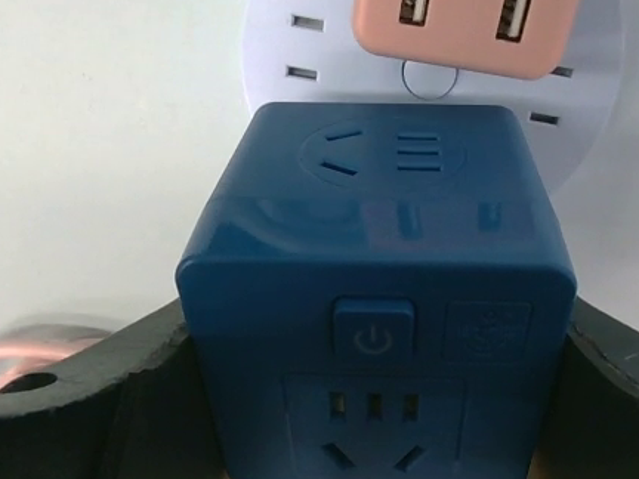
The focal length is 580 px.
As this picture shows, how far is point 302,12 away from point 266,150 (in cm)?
5.0

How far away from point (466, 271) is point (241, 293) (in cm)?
3.6

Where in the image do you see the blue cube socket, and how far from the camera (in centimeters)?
[372, 226], 9.6 centimeters

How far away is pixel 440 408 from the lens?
0.334 ft

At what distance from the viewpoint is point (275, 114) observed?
135mm

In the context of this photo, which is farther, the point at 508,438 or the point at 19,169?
the point at 19,169

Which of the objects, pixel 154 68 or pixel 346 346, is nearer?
pixel 346 346

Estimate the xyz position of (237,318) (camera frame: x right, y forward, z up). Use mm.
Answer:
(-13, 98, -13)

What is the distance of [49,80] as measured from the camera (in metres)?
0.199

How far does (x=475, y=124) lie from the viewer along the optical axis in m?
0.126

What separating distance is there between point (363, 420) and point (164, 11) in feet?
0.452

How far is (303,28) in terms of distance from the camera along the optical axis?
15.2cm

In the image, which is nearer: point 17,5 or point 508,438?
point 508,438

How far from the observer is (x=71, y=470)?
67 mm

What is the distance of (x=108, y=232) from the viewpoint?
220mm

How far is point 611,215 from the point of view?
0.574ft

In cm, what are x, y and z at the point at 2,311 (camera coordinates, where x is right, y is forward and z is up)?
(-12.6, 24.2, -2.9)

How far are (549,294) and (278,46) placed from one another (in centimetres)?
10.2
